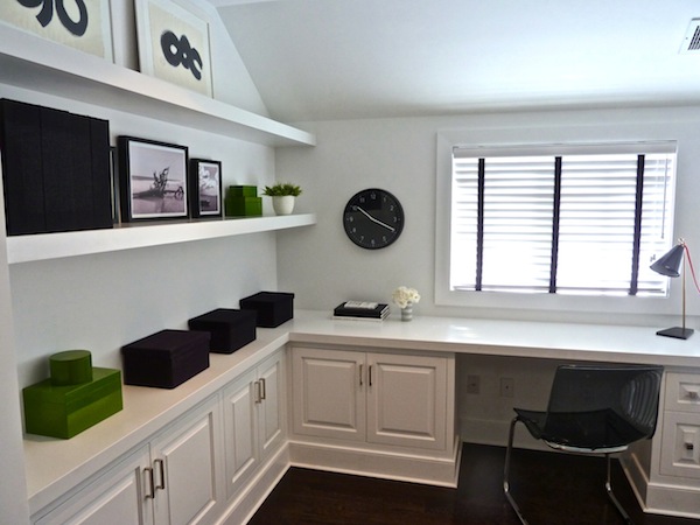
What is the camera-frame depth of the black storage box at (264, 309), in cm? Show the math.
Edges: (239, 307), (294, 307)
Real span across the line of sight ≈ 31.1 cm
Span in pixels = 294 − 239 = 55 px
Focal length ≈ 500 px
Distance from the camera = focal length × real span / span in pixels = 500 × 31.1 / 55 = 282.7 cm
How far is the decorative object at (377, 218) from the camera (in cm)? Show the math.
Edges: (373, 187), (373, 250)
Real span across the line of sight ≈ 37.1 cm
Span in pixels = 250 − 187 = 63 px
Distance from the camera = focal length × real span / span in pixels = 500 × 37.1 / 63 = 294.4 cm
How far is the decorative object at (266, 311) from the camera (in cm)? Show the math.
Edges: (239, 307), (294, 307)
Real span across the line of sight ≈ 31.1 cm
Span in pixels = 294 − 239 = 55 px
Distance from the camera = focal length × real span / span in pixels = 500 × 31.1 / 55 = 282.7 cm
